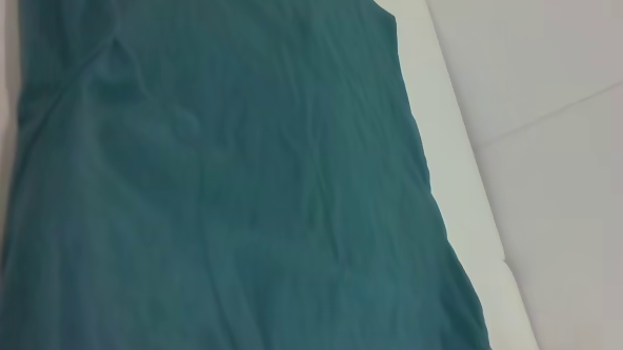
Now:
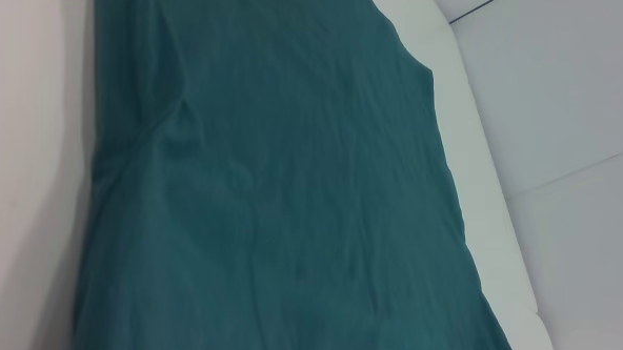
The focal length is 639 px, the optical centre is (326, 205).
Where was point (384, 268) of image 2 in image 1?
[345, 217]
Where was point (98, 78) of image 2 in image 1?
[20, 15]
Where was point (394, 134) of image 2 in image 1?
[355, 81]
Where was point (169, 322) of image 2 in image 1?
[107, 272]
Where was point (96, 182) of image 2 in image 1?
[20, 126]
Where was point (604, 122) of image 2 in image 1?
[569, 67]
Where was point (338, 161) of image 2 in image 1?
[295, 108]
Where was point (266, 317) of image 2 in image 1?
[217, 267]
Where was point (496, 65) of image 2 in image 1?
[461, 12]
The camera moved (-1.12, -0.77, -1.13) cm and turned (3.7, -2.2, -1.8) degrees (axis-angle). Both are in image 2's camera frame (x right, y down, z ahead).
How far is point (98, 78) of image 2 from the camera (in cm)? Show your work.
Same point in image 1: (20, 15)
Lens distortion: small
Corrected for the turn = (20, 15) rotated by (-3.7, 2.2, 1.8) degrees = (60, 53)
Parallax in x = 60 - 98 = -38 px
Pixels from centre = 60 - 326 = -266 px
Depth = (focal length · move right - pixels from centre · move ahead) / parallax = (639 · (-1.12) - (-266) · (-1.13)) / (-38) = (-715.68 - 300.58) / (-38) = -1016.26 / (-38) = 26.7 cm
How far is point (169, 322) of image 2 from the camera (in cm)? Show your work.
Same point in image 1: (107, 272)
Lens distortion: small
Corrected for the turn = (107, 272) rotated by (-3.7, 2.2, 1.8) degrees = (130, 306)
Parallax in x = 130 - 169 = -39 px
Pixels from centre = 130 - 326 = -196 px
Depth = (focal length · move right - pixels from centre · move ahead) / parallax = (639 · (-1.12) - (-196) · (-1.13)) / (-39) = (-715.68 - 221.48) / (-39) = -937.16 / (-39) = 24.0 cm
